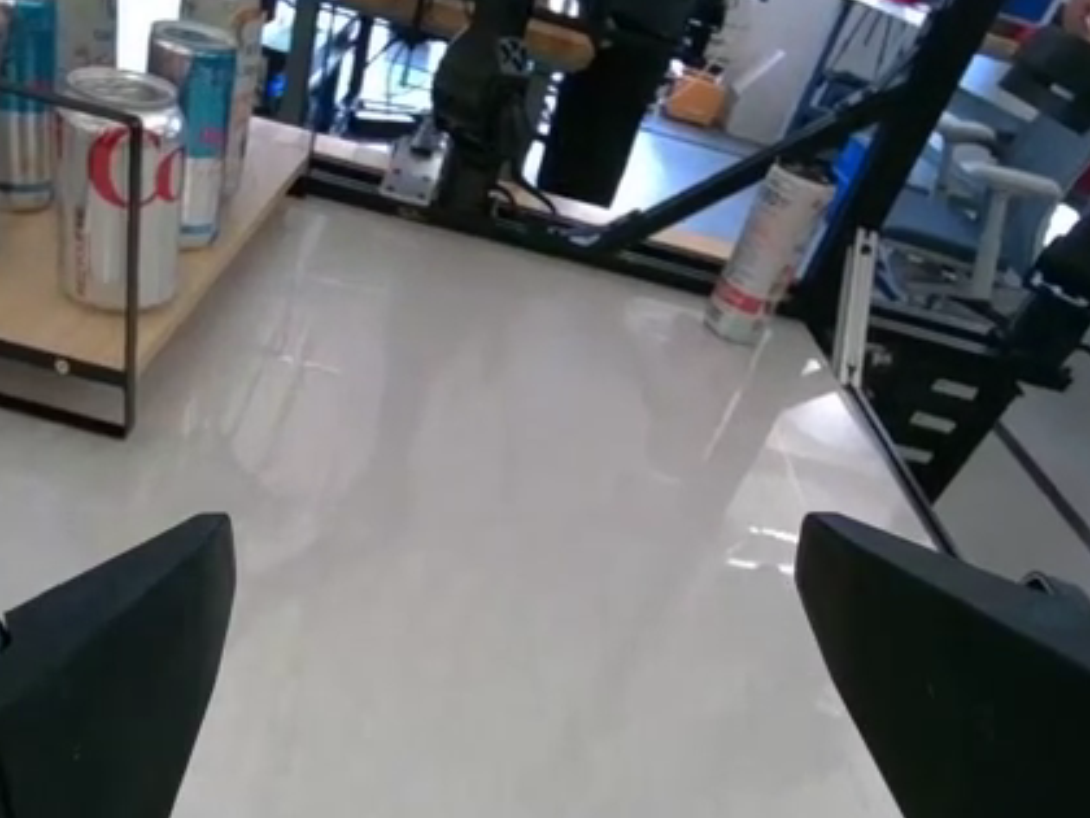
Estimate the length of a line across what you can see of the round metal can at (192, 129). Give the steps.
Actual size ≈ 14.0 cm
Edges: (192, 22), (192, 247)
Apparent size = 247 − 22 = 225 px
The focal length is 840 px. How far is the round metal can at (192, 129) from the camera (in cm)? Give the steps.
Depth = focal length × actual size ÷ apparent size = 840 × 14.0 ÷ 225 = 52.3 cm
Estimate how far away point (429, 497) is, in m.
0.504
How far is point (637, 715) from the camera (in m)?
0.409
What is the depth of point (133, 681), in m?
0.079
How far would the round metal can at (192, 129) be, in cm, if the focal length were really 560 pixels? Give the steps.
Depth = focal length × actual size ÷ apparent size = 560 × 14.0 ÷ 225 = 34.8 cm
